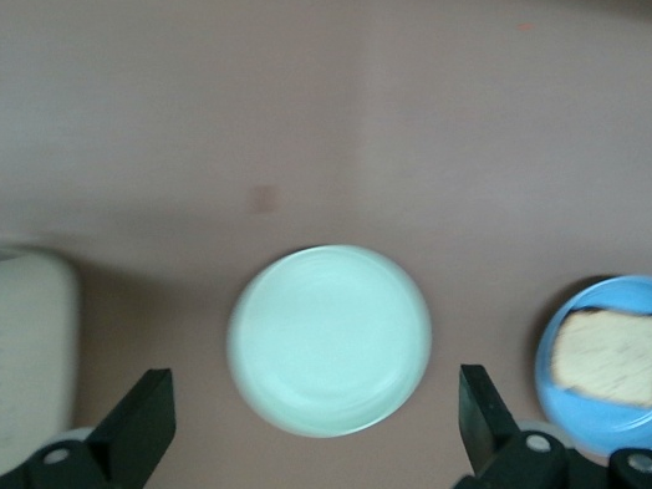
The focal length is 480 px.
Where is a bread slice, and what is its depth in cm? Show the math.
Location: (610, 355)
Edge pixels: (602, 399), (617, 311)
Span in pixels = sqrt((617 - 602)^2 + (399 - 311)^2) = 89 px
Physical span ≈ 9.8 cm
Distance from the camera = focal length * physical span / span in pixels = 480 * 9.8 / 89 = 52.9 cm
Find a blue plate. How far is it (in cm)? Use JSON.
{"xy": [604, 427], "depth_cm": 52.9}
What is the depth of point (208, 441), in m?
0.517
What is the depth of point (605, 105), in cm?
54.3
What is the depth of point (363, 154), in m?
0.525
